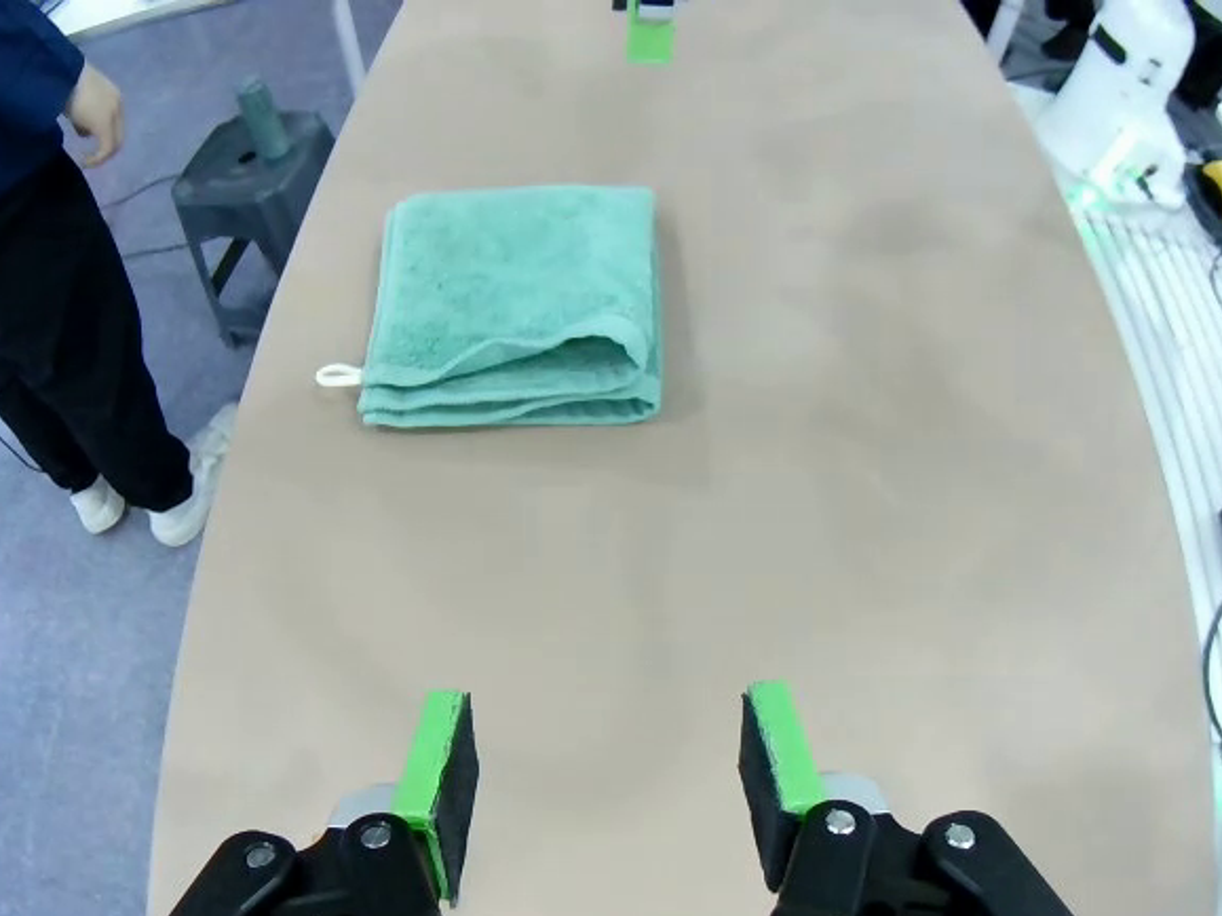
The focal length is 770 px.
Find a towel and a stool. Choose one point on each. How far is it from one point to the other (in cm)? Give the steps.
Towel: at (516, 311), depth ≈ 43.9 cm
Stool: at (254, 178), depth ≈ 116.0 cm
Gap across the image ≈ 74.4 cm
Depth gap = 116.0 − 43.9 = 72.1 cm
Total distance = √(gap across the image² + depth gap²) = √(74.4² + 72.1²) = 103.6 cm
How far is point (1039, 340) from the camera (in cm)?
46.0
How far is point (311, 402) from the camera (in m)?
0.435
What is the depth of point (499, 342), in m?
0.408
